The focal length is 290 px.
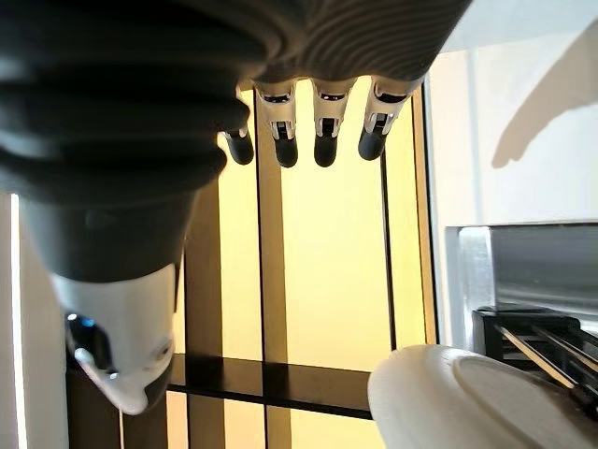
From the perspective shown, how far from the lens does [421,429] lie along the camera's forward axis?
0.108 m

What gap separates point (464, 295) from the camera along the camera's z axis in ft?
1.157

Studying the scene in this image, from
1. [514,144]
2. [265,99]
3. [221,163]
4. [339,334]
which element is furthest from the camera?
[339,334]

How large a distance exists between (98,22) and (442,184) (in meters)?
0.547

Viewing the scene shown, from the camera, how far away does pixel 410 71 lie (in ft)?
0.277

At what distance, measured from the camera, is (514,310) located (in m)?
0.317

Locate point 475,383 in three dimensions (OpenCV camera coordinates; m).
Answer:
(0.085, 0.064, 0.132)

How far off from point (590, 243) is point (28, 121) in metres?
0.435

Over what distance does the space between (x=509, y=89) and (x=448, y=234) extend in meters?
0.249

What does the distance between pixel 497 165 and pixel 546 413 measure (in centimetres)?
41.4

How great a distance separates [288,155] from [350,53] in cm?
9.5

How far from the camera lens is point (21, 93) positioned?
0.139 ft

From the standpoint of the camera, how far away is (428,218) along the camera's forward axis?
528 millimetres

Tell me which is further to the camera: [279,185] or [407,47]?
[279,185]

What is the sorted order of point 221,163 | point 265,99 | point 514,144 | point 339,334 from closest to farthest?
point 221,163 < point 265,99 < point 514,144 < point 339,334

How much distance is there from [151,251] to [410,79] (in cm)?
8.7

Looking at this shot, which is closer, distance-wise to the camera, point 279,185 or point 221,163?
point 221,163

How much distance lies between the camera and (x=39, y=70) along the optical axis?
0.136 feet

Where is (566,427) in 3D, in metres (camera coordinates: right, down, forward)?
(0.115, 0.077, 0.118)

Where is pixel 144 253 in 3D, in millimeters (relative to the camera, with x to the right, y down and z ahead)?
(-29, 3, 62)

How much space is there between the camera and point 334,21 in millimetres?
63

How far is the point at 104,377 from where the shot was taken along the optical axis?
0.244ft
